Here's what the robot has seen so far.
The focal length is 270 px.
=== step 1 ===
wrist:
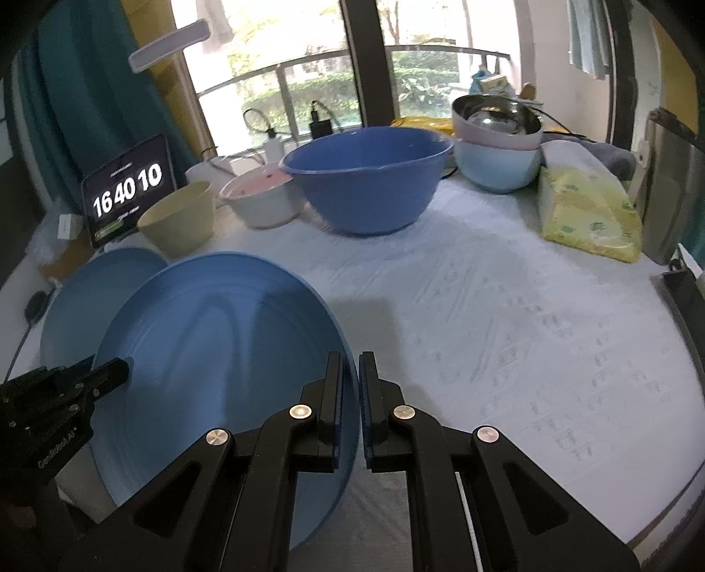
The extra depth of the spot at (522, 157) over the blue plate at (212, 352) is seven centimetres.
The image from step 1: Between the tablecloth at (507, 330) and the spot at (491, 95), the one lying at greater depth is the spot at (491, 95).
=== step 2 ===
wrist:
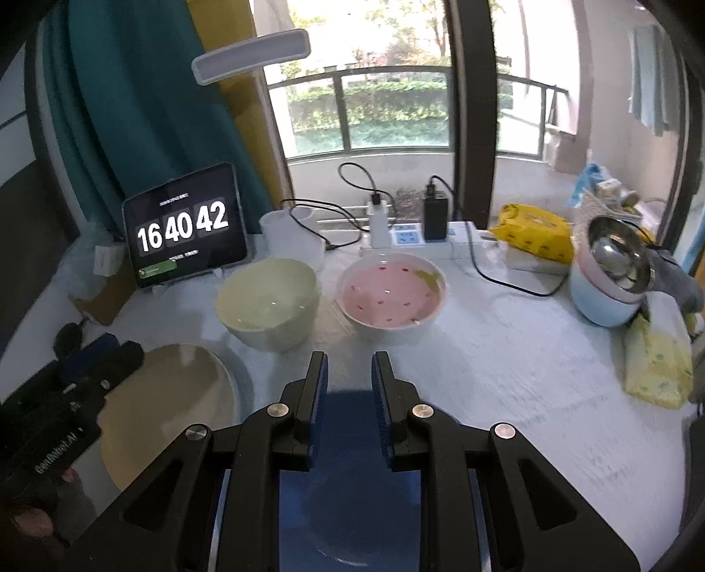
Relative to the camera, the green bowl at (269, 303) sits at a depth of thirty-six centimetres.
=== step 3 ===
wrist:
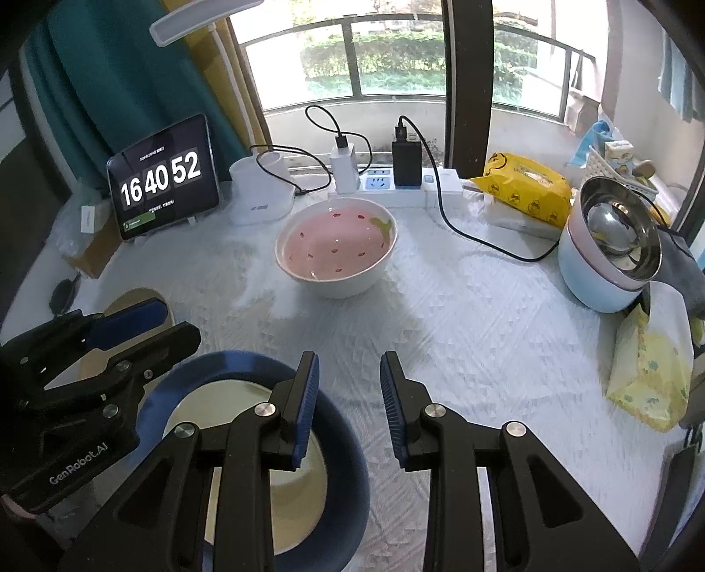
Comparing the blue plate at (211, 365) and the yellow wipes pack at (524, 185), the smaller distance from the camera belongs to the blue plate.
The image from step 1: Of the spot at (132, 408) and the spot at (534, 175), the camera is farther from the spot at (534, 175).
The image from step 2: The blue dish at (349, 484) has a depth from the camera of eighteen centimetres.
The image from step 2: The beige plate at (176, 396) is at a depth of twenty-five centimetres.
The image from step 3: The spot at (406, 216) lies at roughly thirty-four centimetres from the camera.
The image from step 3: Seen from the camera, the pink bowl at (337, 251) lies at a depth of thirty-one centimetres.
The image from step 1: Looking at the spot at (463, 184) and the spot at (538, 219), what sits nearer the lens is the spot at (538, 219).
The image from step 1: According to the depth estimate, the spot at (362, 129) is twenty-eight centimetres from the camera.
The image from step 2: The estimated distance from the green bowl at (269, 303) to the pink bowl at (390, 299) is sixteen centimetres.
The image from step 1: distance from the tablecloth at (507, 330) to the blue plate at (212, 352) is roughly nineteen centimetres
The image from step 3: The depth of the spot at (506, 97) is one hundred twenty-nine centimetres.
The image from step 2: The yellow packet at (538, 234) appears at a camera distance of thirty-two centimetres.
